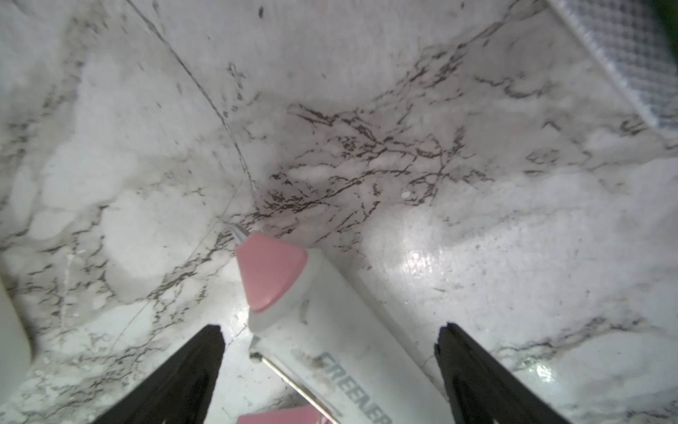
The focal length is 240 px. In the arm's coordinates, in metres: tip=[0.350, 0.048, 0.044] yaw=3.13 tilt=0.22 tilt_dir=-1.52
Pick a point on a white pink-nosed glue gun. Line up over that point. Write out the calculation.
White pink-nosed glue gun: at (330, 349)
Spot straight below the gripper: (331, 341)
Error right in the picture ~ -0.001 m
Error up in the picture ~ 0.000 m
Picture right, in the arm's axes = (cos(yaw), sin(yaw)) = (cos(3.13), sin(3.13)) = (-1.000, 0.012)
Picture up, in the arm's axes = (-sin(yaw), cos(yaw)) = (-0.012, -1.000)
Move = error right * picture right + error up * picture up = -0.001 * (-1.000, 0.012) + 0.000 * (-0.012, -1.000) = (0.001, 0.000) m
Target = tip + move = (0.350, 0.048) + (0.001, 0.000) = (0.351, 0.048) m
Length of the move = sqrt(0.001**2 + 0.000**2) = 0.001 m
Lined up to begin with (within 0.02 m)? 0.001 < 0.02, so yes
